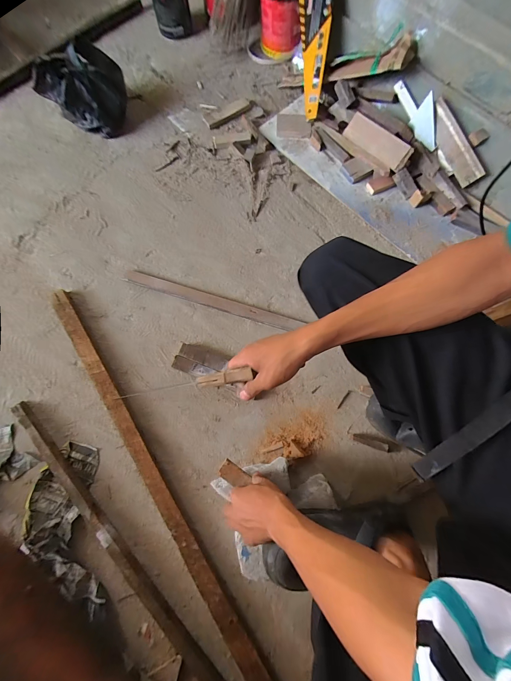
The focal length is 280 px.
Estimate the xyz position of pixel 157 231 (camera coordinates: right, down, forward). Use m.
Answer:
(-0.259, -0.289, 0.740)

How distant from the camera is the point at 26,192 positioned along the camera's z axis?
75.5cm

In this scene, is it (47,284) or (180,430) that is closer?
(180,430)

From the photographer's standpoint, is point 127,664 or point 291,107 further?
point 291,107

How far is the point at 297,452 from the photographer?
0.613 meters

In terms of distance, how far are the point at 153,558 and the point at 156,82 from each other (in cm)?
123.9

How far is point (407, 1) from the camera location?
67.7 cm

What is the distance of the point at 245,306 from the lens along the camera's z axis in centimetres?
68.8

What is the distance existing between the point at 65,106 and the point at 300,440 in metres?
1.011

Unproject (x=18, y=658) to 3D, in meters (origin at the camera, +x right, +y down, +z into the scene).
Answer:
(-0.388, 0.521, 0.459)

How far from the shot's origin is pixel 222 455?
24.51 inches

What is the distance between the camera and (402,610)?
19.6 centimetres

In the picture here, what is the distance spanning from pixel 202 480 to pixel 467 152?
3.328 feet

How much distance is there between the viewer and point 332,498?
0.538 m

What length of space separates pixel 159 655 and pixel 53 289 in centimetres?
81.7

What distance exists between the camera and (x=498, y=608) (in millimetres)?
158

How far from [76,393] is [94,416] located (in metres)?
0.071

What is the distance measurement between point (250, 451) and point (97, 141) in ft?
3.068

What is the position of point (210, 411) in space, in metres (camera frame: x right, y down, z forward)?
(-0.103, 0.162, 0.639)

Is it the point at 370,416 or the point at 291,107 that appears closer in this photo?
the point at 370,416

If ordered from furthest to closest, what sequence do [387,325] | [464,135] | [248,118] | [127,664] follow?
[248,118]
[464,135]
[127,664]
[387,325]

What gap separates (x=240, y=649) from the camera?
52.5cm

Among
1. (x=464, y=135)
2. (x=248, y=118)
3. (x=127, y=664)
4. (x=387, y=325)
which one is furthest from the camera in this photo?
(x=248, y=118)
